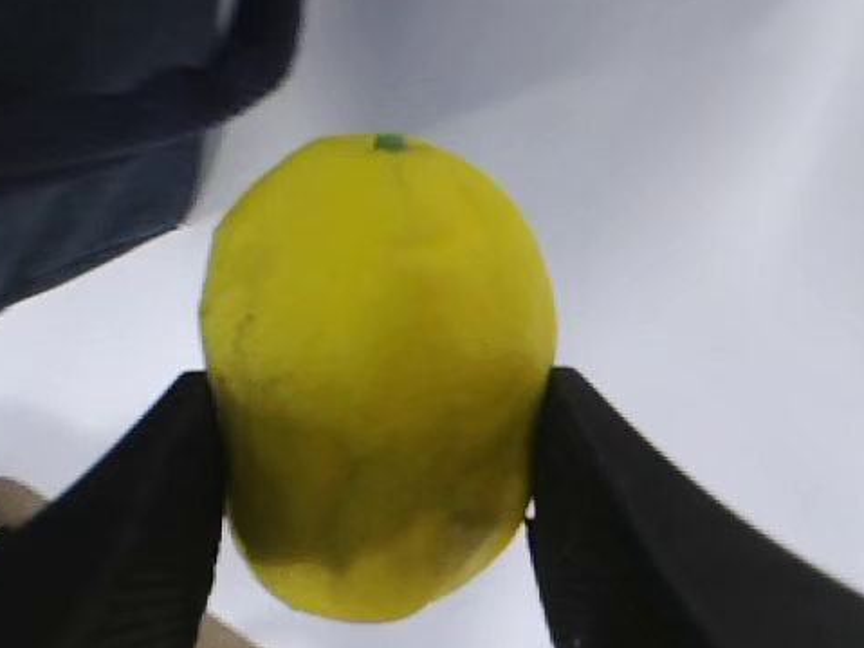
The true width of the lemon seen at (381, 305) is 4.3 centimetres.
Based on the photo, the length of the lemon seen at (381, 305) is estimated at 6.2 centimetres.
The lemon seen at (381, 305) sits 10.3 centimetres from the camera.
